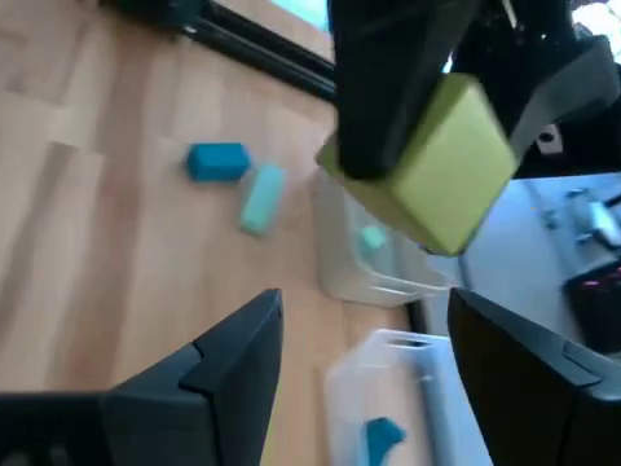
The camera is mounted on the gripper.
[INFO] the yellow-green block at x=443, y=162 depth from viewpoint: 10.1 centimetres.
